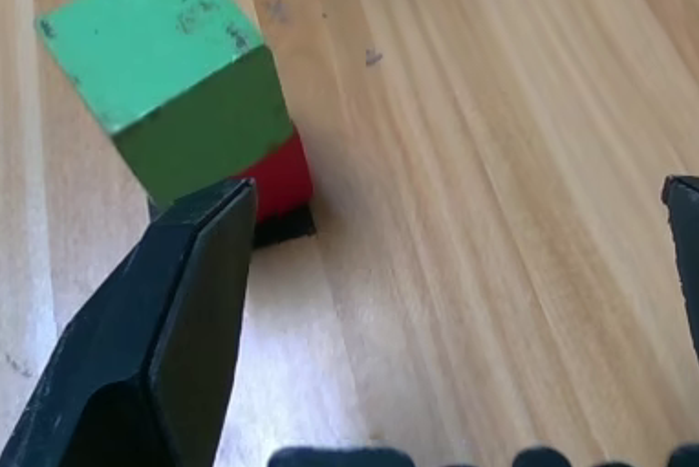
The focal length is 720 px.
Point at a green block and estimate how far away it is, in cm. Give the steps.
Pixel: (167, 66)
Opposite edges: (99, 123), (250, 18)
Span in pixels = √((250 - 99)² + (123 - 18)²) = 184 px
Physical span ≈ 3.9 cm
Distance from the camera = focal length × physical span / span in pixels = 720 × 3.9 / 184 = 15.3 cm
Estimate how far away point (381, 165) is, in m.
0.229
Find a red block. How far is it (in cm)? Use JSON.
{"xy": [280, 176], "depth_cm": 20.2}
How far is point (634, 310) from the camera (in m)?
0.204
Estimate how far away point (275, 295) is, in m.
0.208
